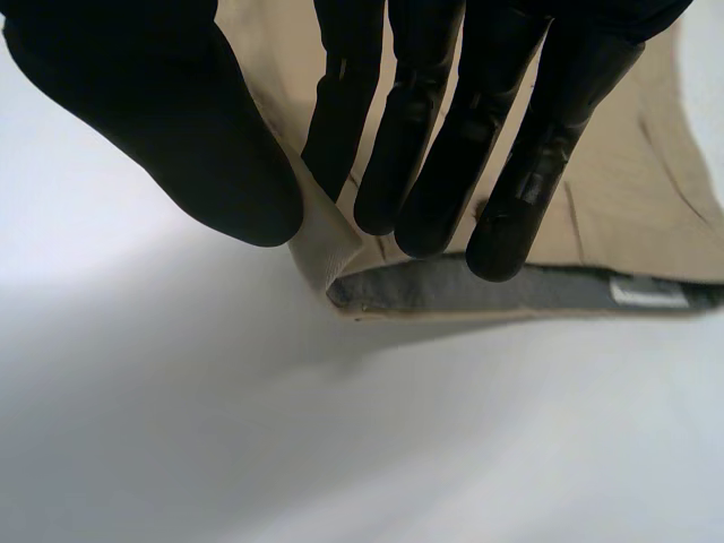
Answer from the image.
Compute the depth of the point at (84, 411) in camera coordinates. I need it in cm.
Its depth is about 17.2 centimetres.

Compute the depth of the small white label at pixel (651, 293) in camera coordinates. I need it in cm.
Its depth is about 31.2 centimetres.

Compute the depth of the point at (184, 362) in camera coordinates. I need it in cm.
Its depth is about 18.9 centimetres.

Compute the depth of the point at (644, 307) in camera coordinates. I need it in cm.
Its depth is about 30.5 centimetres.

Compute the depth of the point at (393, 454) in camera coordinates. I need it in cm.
Its depth is about 20.7 centimetres.

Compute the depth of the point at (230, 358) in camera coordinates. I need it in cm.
Its depth is about 19.6 centimetres.

